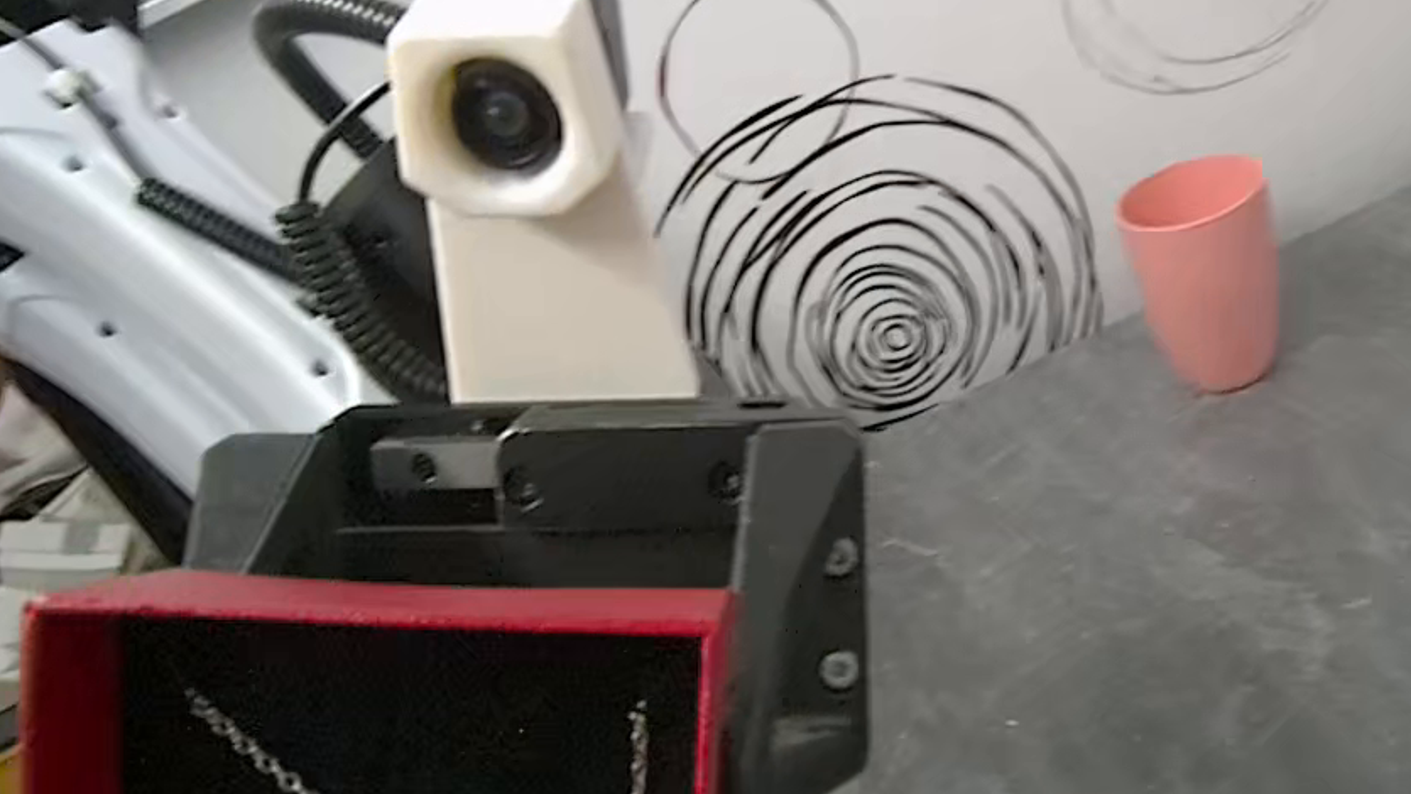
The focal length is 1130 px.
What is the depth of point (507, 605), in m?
0.133
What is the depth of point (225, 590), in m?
0.137
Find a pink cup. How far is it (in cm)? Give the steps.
Position in the image: (1215, 345)
Endpoints: (1182, 162), (1238, 387)
Apparent span = √((1238 − 1182)² + (387 − 162)²) = 232 px
Actual span ≈ 11.9 cm
Distance = focal length × actual span ÷ apparent span = 1130 × 11.9 ÷ 232 = 58.0 cm
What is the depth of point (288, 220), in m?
0.307
